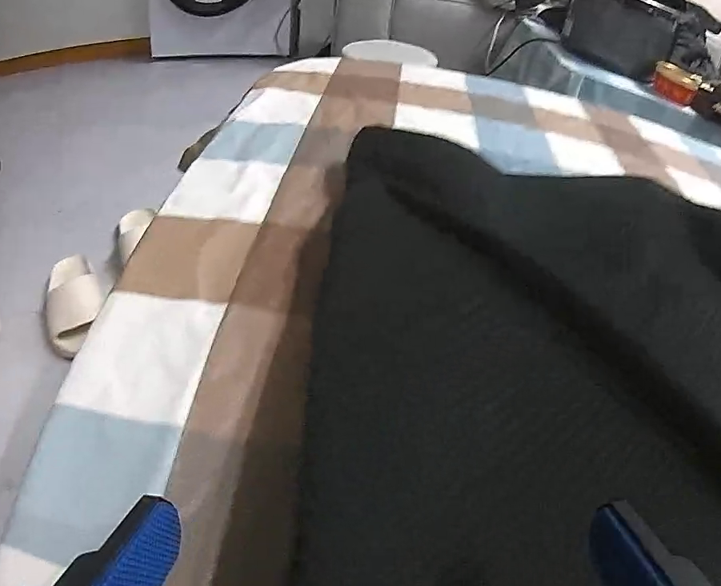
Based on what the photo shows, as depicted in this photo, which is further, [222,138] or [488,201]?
[222,138]

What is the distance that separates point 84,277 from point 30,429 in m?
0.325

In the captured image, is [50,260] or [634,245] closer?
[634,245]

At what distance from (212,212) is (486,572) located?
0.244 metres

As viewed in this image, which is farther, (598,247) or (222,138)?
(222,138)

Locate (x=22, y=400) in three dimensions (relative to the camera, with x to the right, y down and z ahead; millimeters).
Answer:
(-678, 186, 821)

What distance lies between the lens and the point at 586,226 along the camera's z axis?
28.3 centimetres

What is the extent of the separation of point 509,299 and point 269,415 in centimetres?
12.6

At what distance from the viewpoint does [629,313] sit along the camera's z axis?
23.4cm

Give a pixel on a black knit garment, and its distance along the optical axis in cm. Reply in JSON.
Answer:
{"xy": [556, 416], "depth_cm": 19.2}

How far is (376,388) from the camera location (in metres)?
0.187

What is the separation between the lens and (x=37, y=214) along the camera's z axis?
1248 millimetres

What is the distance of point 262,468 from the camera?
178 mm

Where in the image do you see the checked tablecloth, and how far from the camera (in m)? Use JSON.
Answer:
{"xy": [140, 335], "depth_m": 0.220}

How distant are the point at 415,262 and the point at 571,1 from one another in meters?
1.202

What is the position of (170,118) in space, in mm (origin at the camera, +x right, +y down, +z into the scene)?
(-691, -658, 1673)

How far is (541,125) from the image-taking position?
440mm

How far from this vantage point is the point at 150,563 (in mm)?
92

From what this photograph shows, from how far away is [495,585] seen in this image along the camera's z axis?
0.140m
